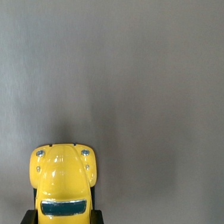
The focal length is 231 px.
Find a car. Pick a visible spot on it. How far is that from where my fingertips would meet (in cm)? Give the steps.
Where the fingertips would meet: pixel (63, 222), depth ~ 16.4 cm
Car: pixel (62, 210), depth ~ 14.8 cm
Forward = object depth - fingertip depth = 14.8 - 16.4 = -1.6 cm
Right of the fingertips ~ 0.1 cm
Down from the fingertips ~ -1.4 cm
Total distance = sqrt(forward**2 + right**2 + down**2) = sqrt((-1.6)**2 + 0.1**2 + (-1.4)**2) = 2.1 cm
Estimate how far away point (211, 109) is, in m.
0.18
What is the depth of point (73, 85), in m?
0.17
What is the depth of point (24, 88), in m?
0.17
